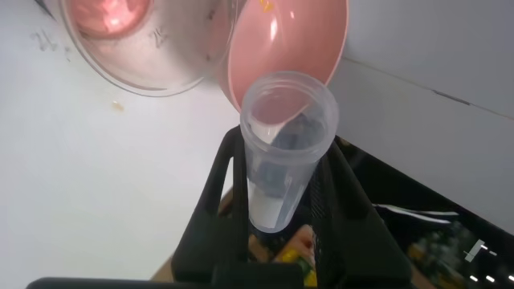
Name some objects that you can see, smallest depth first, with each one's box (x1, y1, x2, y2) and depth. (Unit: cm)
clear glass bowl: [60, 0, 237, 96]; 21.6 cm
pink bowl: [218, 0, 348, 111]; 28.4 cm

